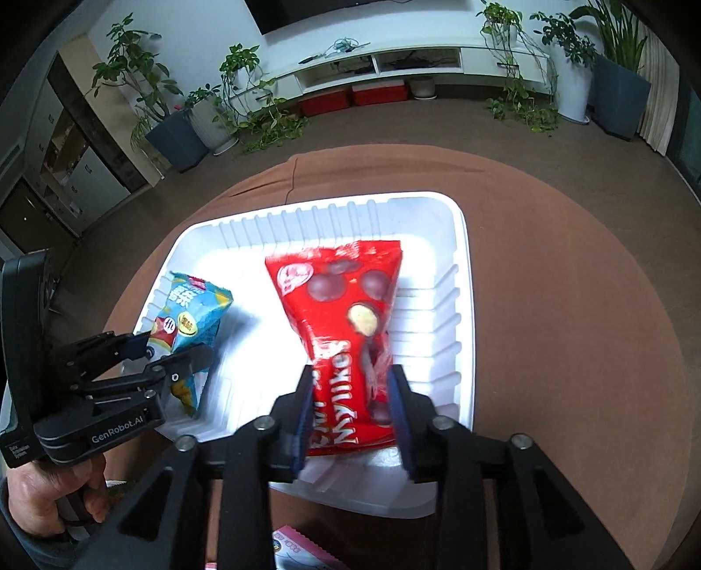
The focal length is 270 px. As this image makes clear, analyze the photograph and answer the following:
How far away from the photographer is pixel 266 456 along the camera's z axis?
0.06 meters

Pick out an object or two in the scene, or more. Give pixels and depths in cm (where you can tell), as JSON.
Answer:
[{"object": "red chocolate-ball bag", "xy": [342, 307], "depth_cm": 12.1}, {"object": "low white TV cabinet", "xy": [394, 65]}]

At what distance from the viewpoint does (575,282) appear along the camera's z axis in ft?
0.47

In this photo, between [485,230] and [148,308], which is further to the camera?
[148,308]

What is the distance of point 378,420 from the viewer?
0.10 meters

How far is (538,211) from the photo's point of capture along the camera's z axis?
0.597 ft

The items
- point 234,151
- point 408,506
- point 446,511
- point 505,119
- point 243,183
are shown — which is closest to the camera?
point 446,511

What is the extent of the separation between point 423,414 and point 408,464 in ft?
0.06

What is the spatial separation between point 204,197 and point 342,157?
60.00 inches

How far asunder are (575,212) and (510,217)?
0.07 metres

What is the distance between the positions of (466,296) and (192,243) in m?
0.26

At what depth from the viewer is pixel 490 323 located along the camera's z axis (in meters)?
0.15

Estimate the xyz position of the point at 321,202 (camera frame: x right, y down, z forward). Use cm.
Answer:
(-2.2, -6.5, 20.5)

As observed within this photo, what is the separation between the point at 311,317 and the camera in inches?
4.66

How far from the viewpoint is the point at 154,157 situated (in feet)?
6.30

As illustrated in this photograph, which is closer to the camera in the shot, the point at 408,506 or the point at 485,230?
the point at 408,506

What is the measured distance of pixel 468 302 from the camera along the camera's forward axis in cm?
12.9

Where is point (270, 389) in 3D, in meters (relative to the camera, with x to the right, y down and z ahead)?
(-0.054, 0.069, 0.163)
